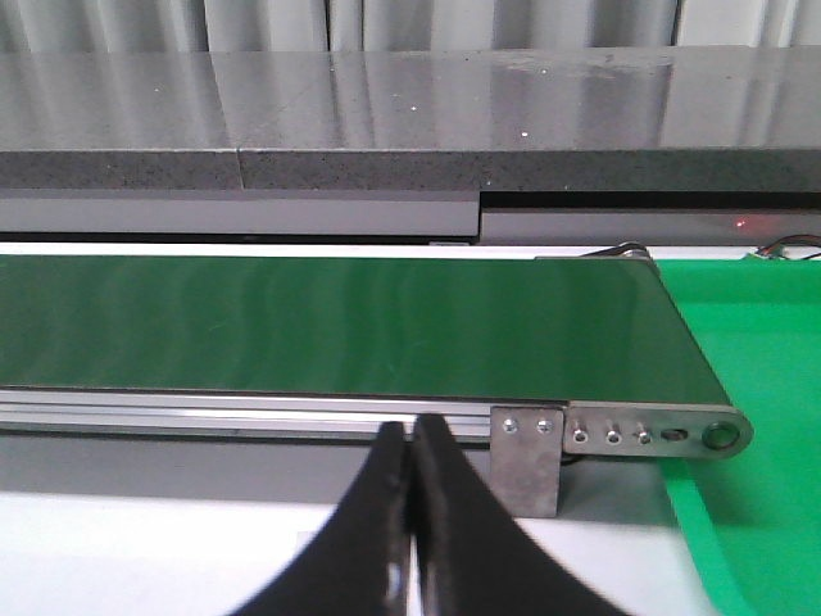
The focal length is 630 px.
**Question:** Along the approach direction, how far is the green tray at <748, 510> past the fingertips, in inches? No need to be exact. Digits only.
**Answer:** 6

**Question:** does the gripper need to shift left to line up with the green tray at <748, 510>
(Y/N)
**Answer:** N

